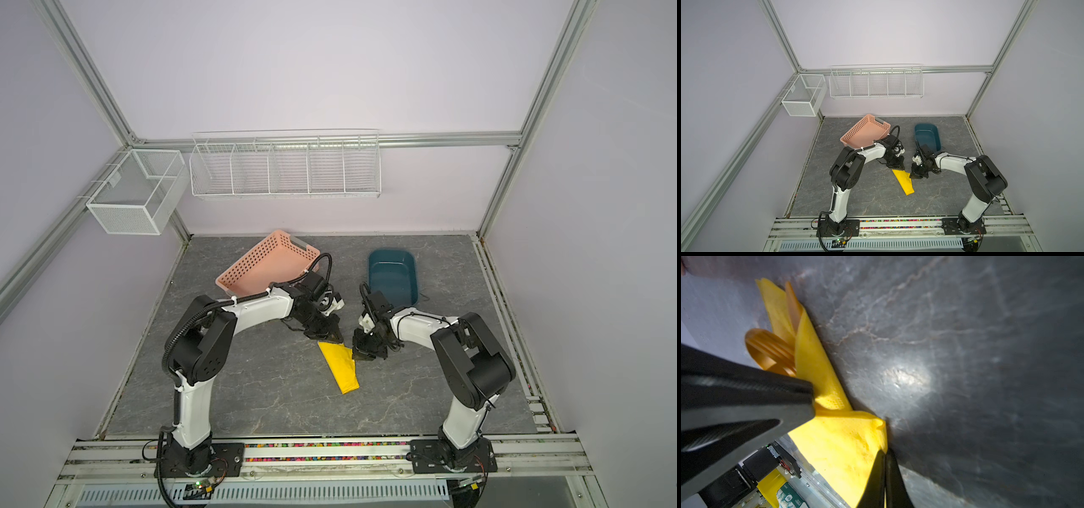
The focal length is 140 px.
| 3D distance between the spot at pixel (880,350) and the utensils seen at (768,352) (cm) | 7.8 |
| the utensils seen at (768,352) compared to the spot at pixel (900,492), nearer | spot at pixel (900,492) |
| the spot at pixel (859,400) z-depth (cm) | 8.9 |
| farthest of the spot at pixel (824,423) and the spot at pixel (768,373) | spot at pixel (824,423) |
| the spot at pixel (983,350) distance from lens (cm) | 4.4 |
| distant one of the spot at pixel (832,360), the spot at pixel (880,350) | spot at pixel (832,360) |
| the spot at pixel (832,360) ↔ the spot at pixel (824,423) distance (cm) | 4.5 |
